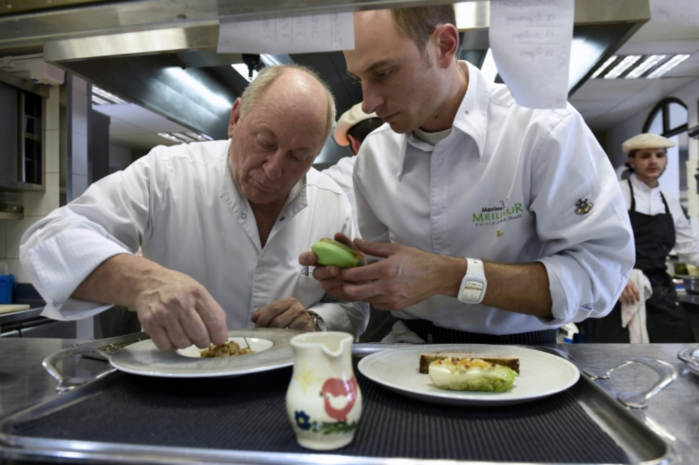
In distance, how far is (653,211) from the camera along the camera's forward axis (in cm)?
433

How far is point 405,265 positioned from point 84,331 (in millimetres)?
3665

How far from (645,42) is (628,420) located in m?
5.38

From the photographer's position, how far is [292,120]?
1560 millimetres

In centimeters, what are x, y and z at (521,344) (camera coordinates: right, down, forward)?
(45, 29, 140)

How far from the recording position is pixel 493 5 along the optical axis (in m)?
0.90

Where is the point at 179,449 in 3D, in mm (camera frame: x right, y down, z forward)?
(-201, 257, 633)

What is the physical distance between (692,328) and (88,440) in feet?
16.1

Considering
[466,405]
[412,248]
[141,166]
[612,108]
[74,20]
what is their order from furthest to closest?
1. [612,108]
2. [141,166]
3. [412,248]
4. [74,20]
5. [466,405]

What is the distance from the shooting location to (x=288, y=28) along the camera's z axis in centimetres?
93

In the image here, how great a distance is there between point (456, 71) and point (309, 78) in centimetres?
48

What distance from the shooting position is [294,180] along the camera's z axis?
5.38ft

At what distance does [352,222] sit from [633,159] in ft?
11.4

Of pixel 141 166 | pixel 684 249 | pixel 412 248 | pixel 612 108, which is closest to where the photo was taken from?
pixel 412 248

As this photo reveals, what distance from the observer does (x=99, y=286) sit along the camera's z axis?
116cm

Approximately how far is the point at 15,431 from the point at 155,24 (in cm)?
72

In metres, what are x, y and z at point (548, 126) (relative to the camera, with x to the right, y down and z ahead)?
(0.50, -0.26, 1.34)

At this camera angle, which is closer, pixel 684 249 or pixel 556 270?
pixel 556 270

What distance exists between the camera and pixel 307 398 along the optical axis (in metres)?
0.67

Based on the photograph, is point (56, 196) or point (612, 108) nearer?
point (56, 196)

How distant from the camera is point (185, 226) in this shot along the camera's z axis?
1.67 metres

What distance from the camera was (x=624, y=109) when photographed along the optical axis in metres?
7.91
